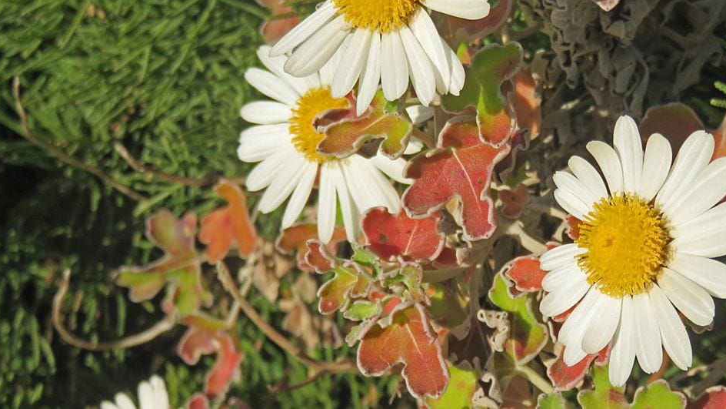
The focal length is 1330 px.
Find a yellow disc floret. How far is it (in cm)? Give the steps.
Pixel: (623, 245)
Endpoints: (615, 296), (631, 194)
Size in pixels = sqrt((631 - 615)^2 + (296 - 194)^2) = 103 px
Real size: about 1.8 cm
Distance from the camera = focal length * real size / size in pixels = 1330 * 1.8 / 103 = 23.2 cm
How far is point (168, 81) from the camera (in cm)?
32.4
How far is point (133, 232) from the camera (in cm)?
34.0
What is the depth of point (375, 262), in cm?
24.3
